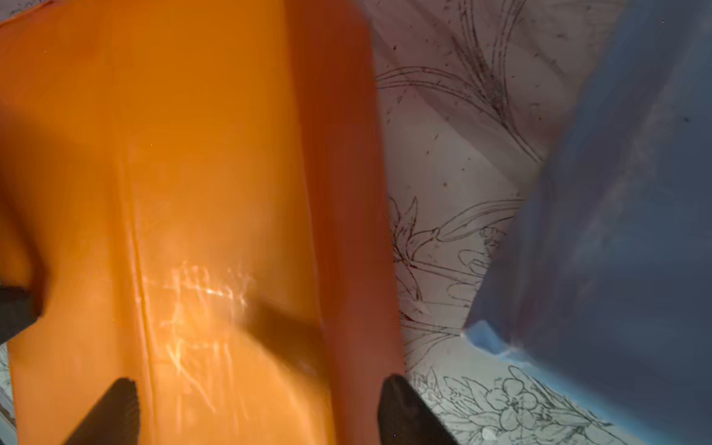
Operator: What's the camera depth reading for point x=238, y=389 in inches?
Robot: 4.6
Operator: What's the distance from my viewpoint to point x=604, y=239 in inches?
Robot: 4.8
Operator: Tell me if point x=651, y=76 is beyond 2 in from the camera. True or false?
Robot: true
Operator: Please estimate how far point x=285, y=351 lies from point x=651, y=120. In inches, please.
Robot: 4.1
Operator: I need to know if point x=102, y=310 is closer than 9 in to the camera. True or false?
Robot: true
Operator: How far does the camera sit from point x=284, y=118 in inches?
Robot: 4.1
